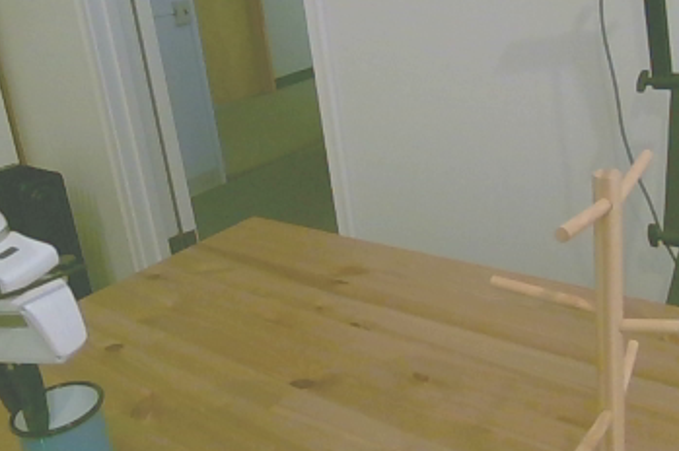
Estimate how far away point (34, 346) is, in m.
0.713
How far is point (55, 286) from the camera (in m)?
0.715
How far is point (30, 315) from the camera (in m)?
0.691
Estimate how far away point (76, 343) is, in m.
0.719
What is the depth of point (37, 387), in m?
0.773
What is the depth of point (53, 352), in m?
0.704
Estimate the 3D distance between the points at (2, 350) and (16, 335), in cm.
3.1
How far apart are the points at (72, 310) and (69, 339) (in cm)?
2.7
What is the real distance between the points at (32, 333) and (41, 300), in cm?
3.7
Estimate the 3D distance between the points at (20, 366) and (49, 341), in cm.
7.9
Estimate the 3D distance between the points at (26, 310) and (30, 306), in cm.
0.6
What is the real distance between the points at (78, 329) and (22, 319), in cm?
5.1
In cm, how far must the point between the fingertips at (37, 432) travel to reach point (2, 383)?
6.7
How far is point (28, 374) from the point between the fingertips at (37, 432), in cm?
7.3
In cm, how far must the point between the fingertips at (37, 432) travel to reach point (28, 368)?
7.9
